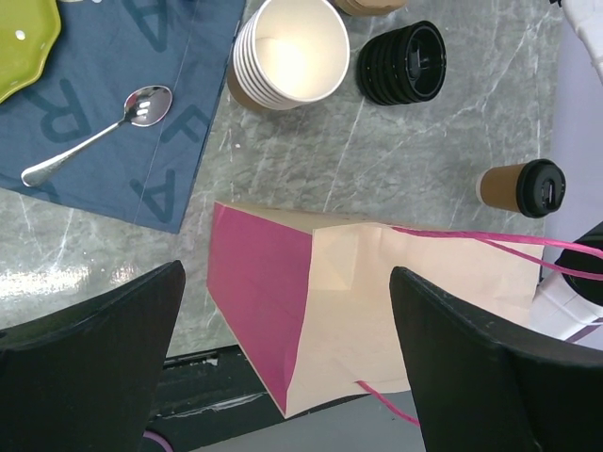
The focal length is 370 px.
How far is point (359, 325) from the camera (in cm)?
22.2
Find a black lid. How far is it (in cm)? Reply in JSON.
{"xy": [541, 183], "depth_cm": 52.2}
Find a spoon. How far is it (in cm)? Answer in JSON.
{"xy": [147, 104], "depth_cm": 38.7}
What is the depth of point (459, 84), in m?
0.571
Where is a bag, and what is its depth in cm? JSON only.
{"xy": [298, 280], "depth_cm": 21.4}
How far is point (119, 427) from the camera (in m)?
0.098
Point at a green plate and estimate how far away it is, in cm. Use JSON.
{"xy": [30, 23], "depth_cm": 34.3}
